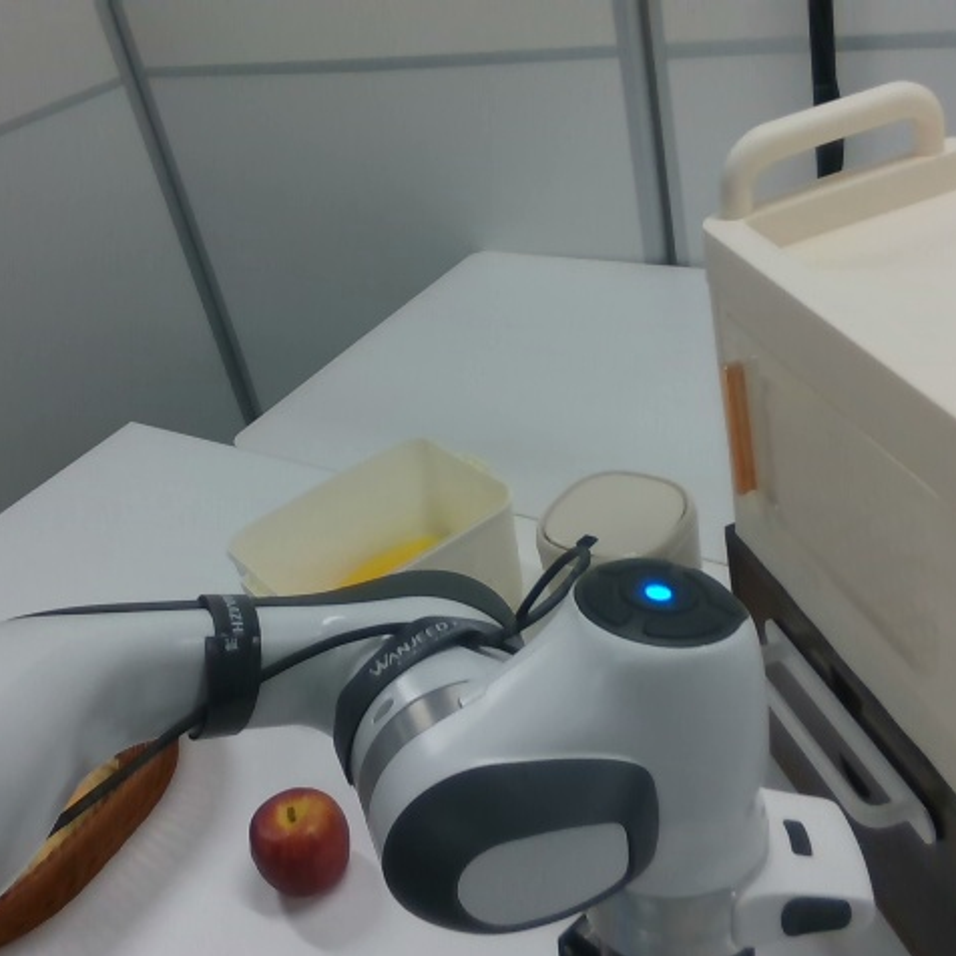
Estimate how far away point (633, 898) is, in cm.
53.2
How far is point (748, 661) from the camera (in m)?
0.484
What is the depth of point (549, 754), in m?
0.474
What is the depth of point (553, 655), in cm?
48.7
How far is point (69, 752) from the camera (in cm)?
45.9
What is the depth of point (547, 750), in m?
0.474
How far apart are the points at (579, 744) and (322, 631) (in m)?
0.140
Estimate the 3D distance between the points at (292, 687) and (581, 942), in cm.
23.1
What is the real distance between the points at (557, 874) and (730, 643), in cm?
11.3
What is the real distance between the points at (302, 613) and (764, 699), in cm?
20.7
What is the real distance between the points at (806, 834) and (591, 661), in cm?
17.1
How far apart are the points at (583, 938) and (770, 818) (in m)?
0.146
